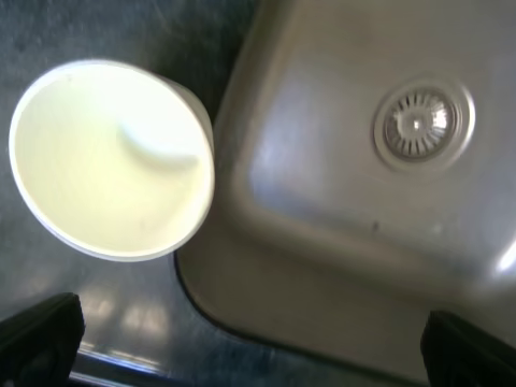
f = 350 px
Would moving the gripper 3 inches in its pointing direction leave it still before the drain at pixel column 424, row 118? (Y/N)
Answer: Y.
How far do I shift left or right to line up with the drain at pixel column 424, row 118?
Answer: Just about 0.102 metres right.
